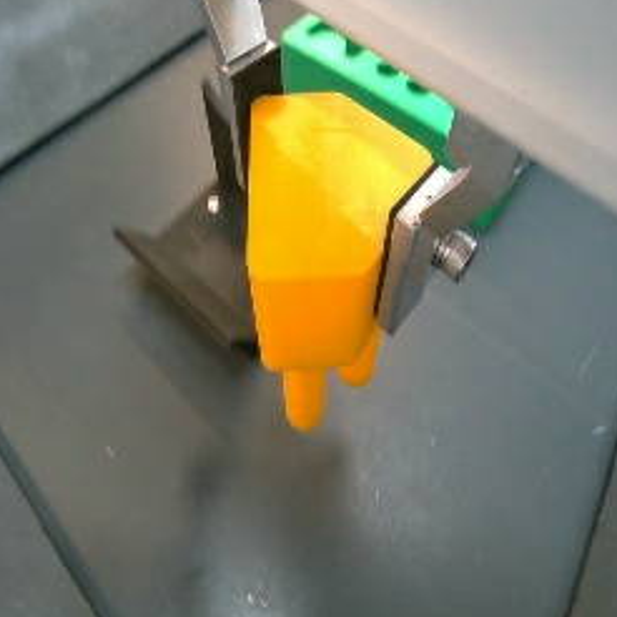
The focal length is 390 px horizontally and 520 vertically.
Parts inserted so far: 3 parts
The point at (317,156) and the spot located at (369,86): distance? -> 23.2 cm.
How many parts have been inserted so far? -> 3 parts have been inserted so far.
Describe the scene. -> A gripper with metal jaws holds a yellow-orange plastic piece with rounded prongs above a grey surface. Behind it is a green block with holes, and a dark angled bracket sits to the left. A pale, blurry edge covers the upper right corner.
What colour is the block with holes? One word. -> Green
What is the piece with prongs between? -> The gripper's metal jaws
